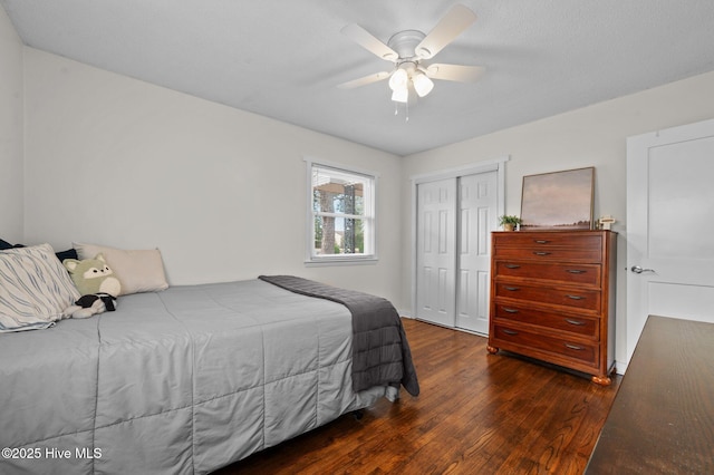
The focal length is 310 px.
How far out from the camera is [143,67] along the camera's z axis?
235 cm

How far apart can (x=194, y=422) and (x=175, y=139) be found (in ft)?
7.72

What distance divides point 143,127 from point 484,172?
3.52 meters

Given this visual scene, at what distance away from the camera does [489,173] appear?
12.2 ft

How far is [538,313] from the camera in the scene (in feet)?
9.29

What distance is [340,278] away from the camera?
3.90 meters

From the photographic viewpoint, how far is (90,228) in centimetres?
236

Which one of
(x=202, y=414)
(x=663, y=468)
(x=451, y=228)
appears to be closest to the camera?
(x=663, y=468)

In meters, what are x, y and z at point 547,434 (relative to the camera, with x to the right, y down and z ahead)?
(1.13, 1.17, 1.83)

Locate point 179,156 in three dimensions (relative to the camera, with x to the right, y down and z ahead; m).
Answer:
(-1.59, -0.72, 2.76)

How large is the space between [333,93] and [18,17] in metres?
2.01

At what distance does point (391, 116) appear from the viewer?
3.17 meters

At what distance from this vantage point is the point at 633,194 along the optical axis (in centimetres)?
258

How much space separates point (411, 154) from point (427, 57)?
2728mm

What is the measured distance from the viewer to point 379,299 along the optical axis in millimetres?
2086

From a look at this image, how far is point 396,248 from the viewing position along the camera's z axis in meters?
4.57

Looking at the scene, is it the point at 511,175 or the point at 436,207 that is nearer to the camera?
the point at 511,175

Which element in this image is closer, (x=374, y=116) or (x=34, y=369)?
(x=34, y=369)

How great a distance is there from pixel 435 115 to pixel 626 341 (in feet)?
8.74

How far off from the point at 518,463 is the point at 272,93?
3124 millimetres

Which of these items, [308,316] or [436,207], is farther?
[436,207]

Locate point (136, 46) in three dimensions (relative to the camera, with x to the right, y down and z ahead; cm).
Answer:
(-149, -129, 209)

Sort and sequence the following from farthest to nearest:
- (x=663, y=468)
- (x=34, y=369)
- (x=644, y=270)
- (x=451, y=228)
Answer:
(x=451, y=228) → (x=644, y=270) → (x=34, y=369) → (x=663, y=468)
